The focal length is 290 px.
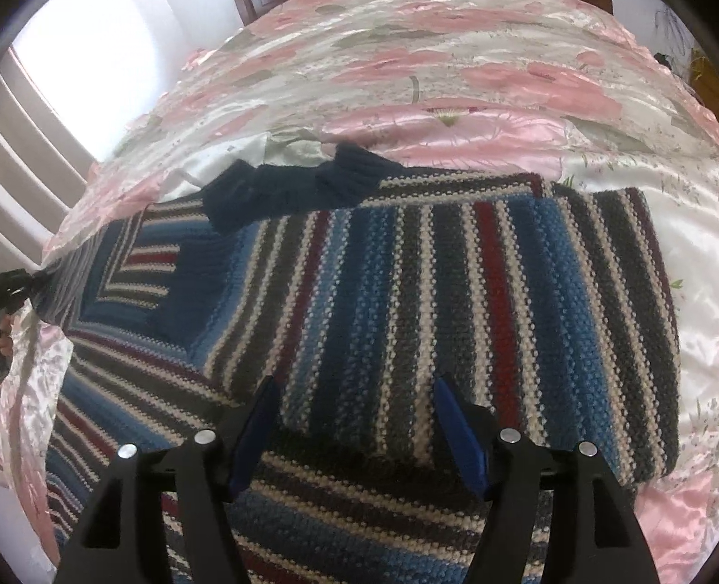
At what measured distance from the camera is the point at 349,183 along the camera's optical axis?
20.9 cm

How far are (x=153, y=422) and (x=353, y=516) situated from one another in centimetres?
15.5

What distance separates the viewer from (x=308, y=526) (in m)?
0.105

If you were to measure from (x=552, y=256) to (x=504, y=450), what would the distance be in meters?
0.112

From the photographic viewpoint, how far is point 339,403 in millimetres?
135

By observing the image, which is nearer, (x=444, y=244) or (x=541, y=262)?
(x=541, y=262)

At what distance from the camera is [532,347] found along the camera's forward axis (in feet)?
0.382

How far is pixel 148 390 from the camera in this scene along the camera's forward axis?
16.9cm

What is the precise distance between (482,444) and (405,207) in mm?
146

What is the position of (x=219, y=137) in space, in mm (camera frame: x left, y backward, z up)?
(200, -337, 227)

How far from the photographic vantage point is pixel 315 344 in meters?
0.155

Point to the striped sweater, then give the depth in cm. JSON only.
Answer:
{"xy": [450, 290], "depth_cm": 14.5}

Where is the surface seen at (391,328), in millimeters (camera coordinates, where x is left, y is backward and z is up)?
(-17, -146, -19)

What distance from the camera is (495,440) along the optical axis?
6.9cm

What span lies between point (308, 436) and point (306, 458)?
0.012 metres

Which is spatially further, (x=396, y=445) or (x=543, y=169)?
(x=543, y=169)

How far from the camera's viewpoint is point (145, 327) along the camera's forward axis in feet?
0.659

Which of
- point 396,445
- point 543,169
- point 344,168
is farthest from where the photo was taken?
point 344,168
